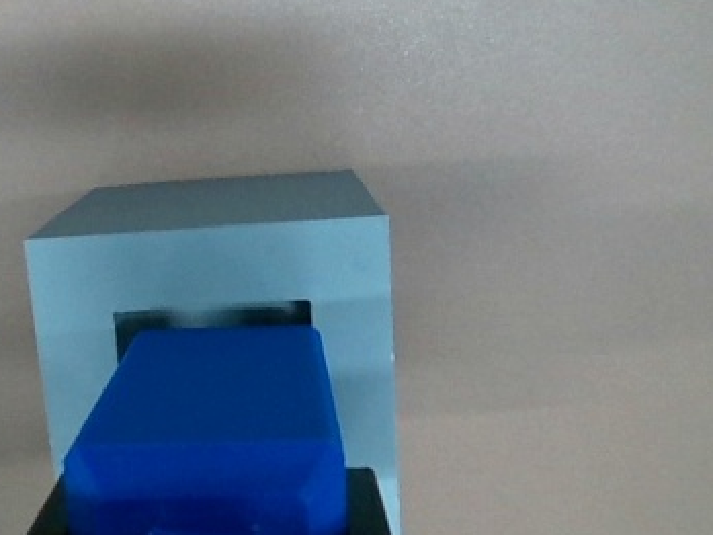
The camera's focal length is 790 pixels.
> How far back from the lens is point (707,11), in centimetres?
27.0 cm
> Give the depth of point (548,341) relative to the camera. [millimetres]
295 mm
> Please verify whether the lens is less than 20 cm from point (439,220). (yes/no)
no
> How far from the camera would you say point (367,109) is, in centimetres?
26.6 cm
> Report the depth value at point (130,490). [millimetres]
126 mm
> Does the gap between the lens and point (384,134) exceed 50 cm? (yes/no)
no
